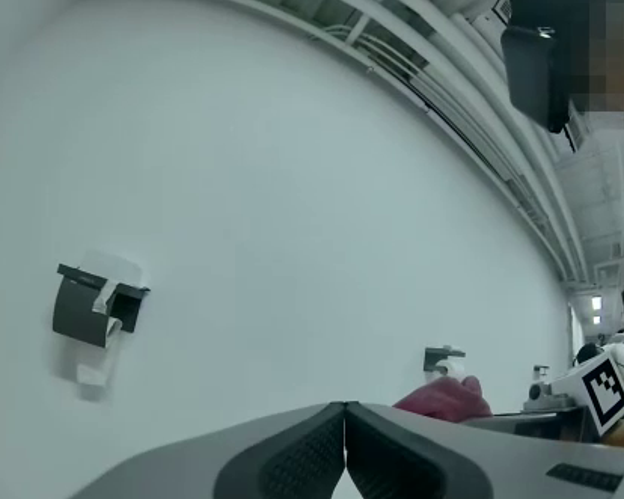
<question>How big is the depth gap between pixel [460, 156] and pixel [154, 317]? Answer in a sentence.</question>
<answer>With pixel [154, 317] set to zero depth, pixel [460, 156] sits at 98.3 centimetres.</answer>
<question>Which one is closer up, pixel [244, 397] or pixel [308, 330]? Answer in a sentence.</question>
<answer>Between pixel [244, 397] and pixel [308, 330], the one closer to the camera is pixel [244, 397].</answer>
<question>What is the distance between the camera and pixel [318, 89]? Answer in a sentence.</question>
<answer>Pixel [318, 89] appears at a camera distance of 96.3 centimetres.</answer>
